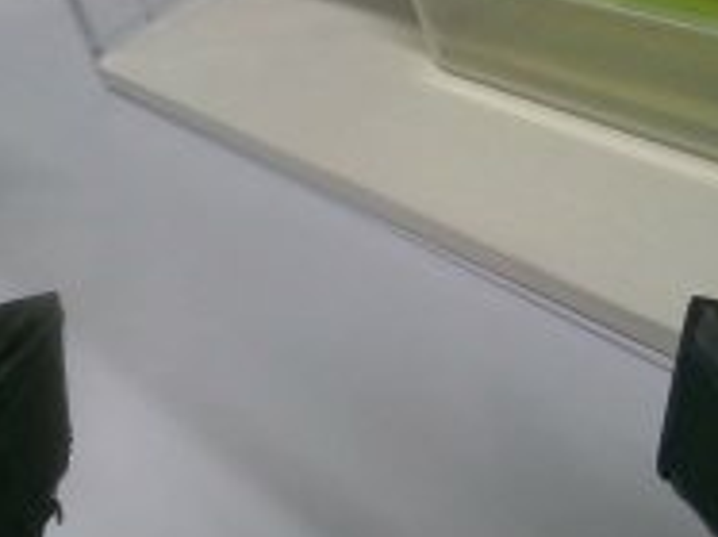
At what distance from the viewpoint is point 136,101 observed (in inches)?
12.88

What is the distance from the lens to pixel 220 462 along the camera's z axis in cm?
20.4

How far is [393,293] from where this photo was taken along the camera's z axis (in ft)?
0.774

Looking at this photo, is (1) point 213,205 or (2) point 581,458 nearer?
(2) point 581,458

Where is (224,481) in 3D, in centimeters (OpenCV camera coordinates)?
(-3.3, 5.2, 20.1)

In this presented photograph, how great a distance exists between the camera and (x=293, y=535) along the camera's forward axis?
18.8 centimetres

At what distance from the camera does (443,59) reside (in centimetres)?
27.6

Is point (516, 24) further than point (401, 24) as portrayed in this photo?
No

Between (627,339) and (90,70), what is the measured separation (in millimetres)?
248

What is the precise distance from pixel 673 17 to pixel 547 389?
9.0 centimetres

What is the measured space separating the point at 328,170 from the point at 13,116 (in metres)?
0.156

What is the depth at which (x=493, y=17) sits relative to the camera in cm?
24.6

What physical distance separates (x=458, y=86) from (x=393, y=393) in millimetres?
112

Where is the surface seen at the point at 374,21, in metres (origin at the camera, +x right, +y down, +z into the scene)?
(0.005, -0.090, 0.312)

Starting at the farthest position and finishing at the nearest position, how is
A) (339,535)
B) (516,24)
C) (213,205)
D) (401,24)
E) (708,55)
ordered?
(401,24) → (213,205) → (516,24) → (708,55) → (339,535)

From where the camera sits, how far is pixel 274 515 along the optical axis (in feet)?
0.631

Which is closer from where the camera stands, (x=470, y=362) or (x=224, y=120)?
(x=470, y=362)

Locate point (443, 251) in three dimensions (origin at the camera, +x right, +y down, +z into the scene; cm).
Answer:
(2.3, -0.5, 24.2)

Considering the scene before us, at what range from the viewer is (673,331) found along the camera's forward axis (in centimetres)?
19.7

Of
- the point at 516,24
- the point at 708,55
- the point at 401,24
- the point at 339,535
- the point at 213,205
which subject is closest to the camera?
the point at 339,535

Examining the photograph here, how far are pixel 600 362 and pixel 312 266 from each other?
3.36 inches

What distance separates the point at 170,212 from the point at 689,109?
0.157 meters

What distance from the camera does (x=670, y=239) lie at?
0.216 meters
